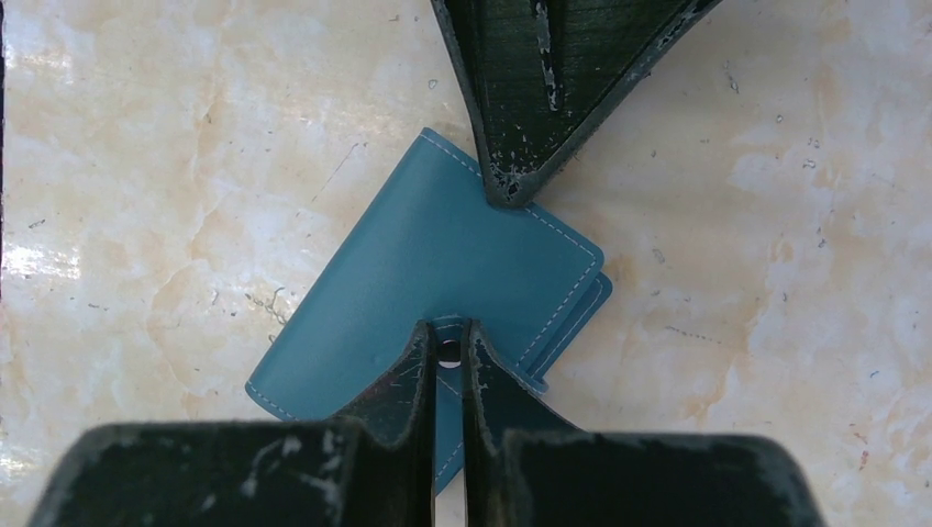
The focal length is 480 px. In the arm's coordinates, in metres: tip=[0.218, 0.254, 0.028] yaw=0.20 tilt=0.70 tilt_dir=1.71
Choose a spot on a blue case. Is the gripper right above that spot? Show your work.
Blue case: pixel (444, 260)
Going straight down, the gripper lands at: (452, 317)
Gap right in the picture ~ -0.003 m
Gap up in the picture ~ 0.022 m
Picture right, in the arm's axes = (cos(yaw), sin(yaw)) = (cos(0.20), sin(0.20)) = (0.980, 0.199)
Picture up, in the arm's axes = (-sin(yaw), cos(yaw)) = (-0.199, 0.980)
Move = gap right * picture right + gap up * picture up = -0.003 * (0.980, 0.199) + 0.022 * (-0.199, 0.980) = (-0.007, 0.021) m
Goal = tip + move = (0.218, 0.254) + (-0.007, 0.021) = (0.211, 0.275) m
Length of the move = sqrt((-0.007)**2 + 0.021**2) = 0.022 m
Lined up (within 0.02 m)? 0.022 >= 0.02, so no
